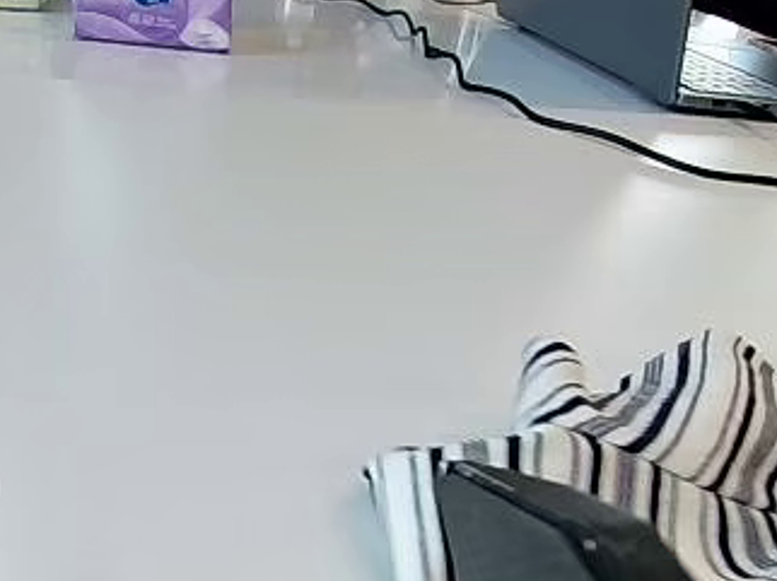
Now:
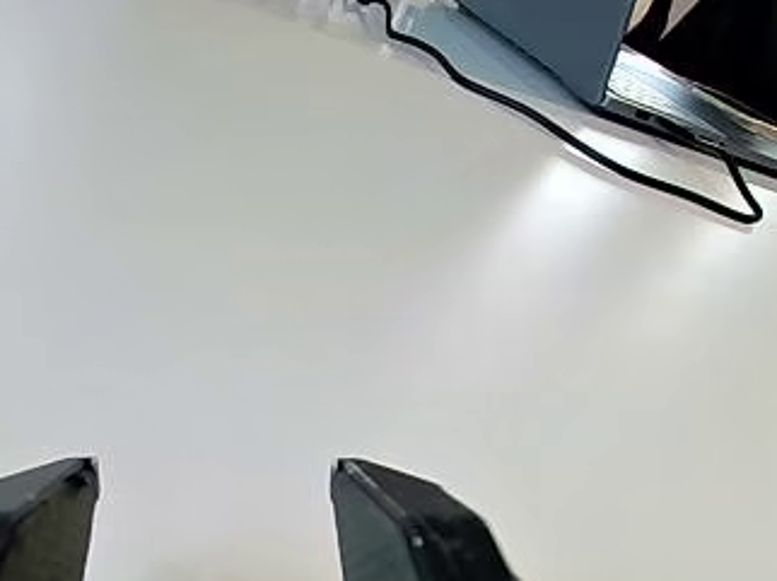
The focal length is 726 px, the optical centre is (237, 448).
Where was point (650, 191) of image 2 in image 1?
[732, 186]
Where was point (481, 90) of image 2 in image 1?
[555, 124]
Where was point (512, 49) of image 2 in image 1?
[579, 62]
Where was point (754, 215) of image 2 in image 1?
out of view
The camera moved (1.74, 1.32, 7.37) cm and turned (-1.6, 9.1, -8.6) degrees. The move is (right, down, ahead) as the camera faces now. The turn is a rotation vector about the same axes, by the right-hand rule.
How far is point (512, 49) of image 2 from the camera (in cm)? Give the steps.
Same point in image 1: (579, 62)
Lens distortion: small
With the camera's turn undone = (579, 62) rotated by (1.6, -9.1, 8.6) degrees = (502, 106)
Shift in y = 106 - 49 = 57 px
Pixels from centre = 106 - 448 = -342 px
Depth = (focal length · move down - pixels from centre · move ahead) / shift = (726 · 1.32 - (-342) · 7.37) / 57 = (958.32 - (-2520.54)) / 57 = 3478.86 / 57 = 61.0 cm
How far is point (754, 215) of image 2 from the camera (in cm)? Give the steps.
Same point in image 1: out of view, so can't triangulate
Estimated depth ≈ 48.5 cm
